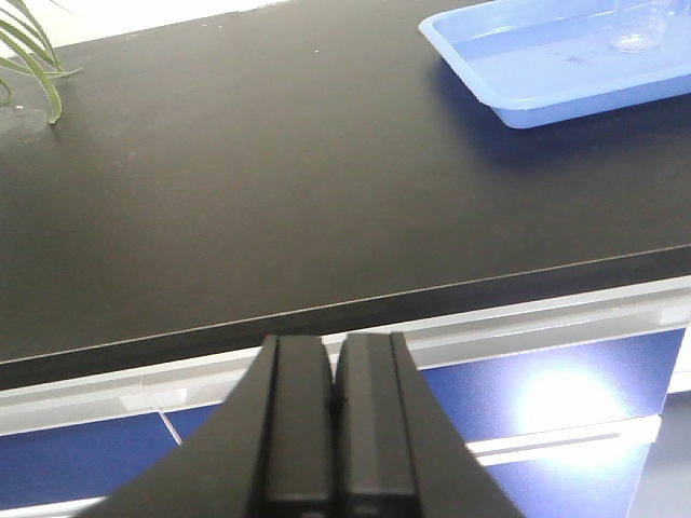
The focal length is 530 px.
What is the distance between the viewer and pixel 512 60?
514 millimetres

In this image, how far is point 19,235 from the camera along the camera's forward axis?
42.6 cm

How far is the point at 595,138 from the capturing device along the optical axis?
14.90 inches

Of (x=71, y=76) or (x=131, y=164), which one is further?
(x=71, y=76)

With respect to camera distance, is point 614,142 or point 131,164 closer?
point 614,142

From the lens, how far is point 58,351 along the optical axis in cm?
31.2

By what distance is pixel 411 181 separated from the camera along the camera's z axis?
381 mm

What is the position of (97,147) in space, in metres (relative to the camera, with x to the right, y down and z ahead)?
(-0.242, -0.091, 0.534)

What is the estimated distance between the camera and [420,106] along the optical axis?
1.549 feet

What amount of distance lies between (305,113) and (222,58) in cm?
24.2

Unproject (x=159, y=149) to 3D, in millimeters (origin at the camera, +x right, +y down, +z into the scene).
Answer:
(-170, -84, 504)

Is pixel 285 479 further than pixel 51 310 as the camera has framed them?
No

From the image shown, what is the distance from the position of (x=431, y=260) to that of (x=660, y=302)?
16.2 cm

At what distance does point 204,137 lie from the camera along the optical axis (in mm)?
505

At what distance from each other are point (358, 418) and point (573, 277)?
0.247 m

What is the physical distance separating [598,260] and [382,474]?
258 millimetres

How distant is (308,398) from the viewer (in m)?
0.090

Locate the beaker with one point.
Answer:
(636, 32)
